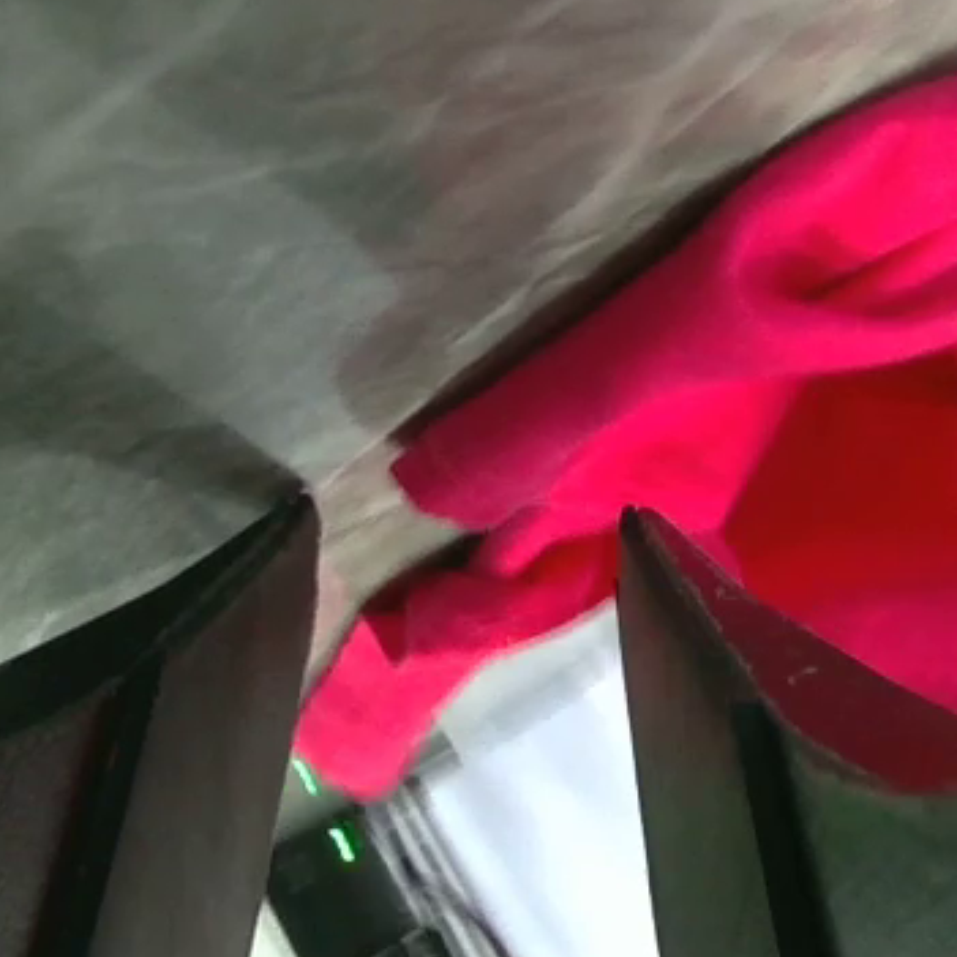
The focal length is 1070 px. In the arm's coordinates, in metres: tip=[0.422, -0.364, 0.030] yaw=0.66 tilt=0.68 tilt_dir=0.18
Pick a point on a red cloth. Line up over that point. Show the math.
Red cloth: at (922, 391)
Spot straight below the gripper: (441, 498)
Error right in the picture ≈ 0.105 m
Error up in the picture ≈ -0.064 m, ignoring height (the point only appears above the landing spot because of the viewpoint)
Picture right, in the arm's axes = (cos(yaw), sin(yaw)) = (cos(0.66), sin(0.66)) = (0.790, 0.613)
Picture up, in the arm's axes = (-sin(yaw), cos(yaw)) = (-0.613, 0.790)
Move = error right × picture right + error up × picture up = 0.105 × (0.790, 0.613) + (-0.064) × (-0.613, 0.790) = (0.122, 0.014) m
Target = tip + move = (0.422, -0.364) + (0.122, 0.014) = (0.544, -0.350) m
Length of the move = √(0.122² + 0.014²) = 0.123 m
Lined up to begin with (within 0.02 m)? 0.123 ≥ 0.02, so no
